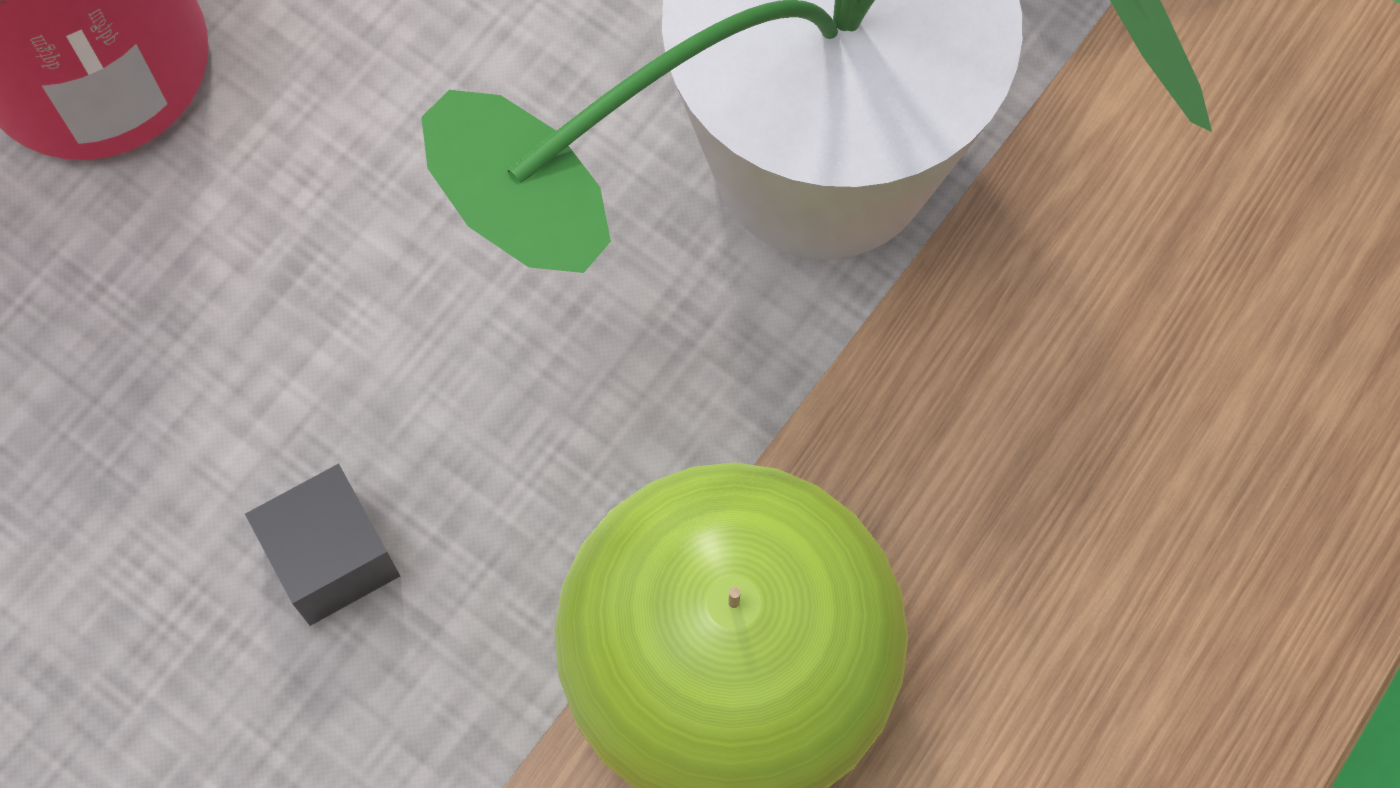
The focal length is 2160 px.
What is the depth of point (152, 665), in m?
0.551
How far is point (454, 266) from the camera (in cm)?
58.6
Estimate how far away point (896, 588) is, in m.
0.505
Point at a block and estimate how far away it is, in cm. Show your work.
Location: (322, 545)
Edge pixels: (291, 489), (352, 601)
Size in the image = √((352 − 291)² + (601 − 489)²) = 128 px
Actual size ≈ 3.4 cm
Distance = focal length × actual size ÷ size in the image = 2160 × 3.4 ÷ 128 = 57.4 cm
